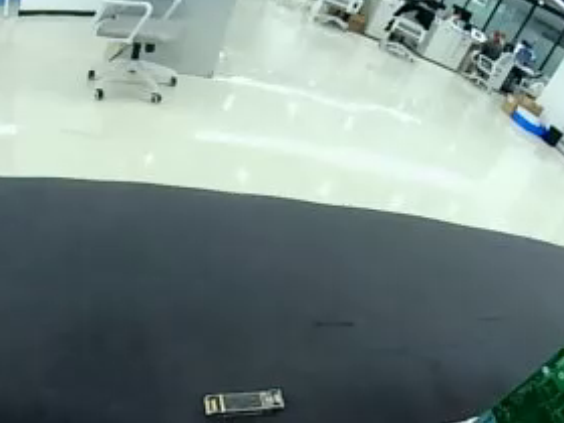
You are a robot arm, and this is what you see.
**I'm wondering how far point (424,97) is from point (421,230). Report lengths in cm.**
Close to 417.4 cm.

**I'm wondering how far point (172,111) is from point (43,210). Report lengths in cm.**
Close to 209.6 cm.

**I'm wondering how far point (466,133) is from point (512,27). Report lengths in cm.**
Close to 302.7 cm.

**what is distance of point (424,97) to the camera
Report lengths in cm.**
Looks like 430.8 cm.

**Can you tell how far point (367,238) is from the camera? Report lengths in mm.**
Roughly 496 mm.

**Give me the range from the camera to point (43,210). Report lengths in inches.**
About 14.6 in from the camera.

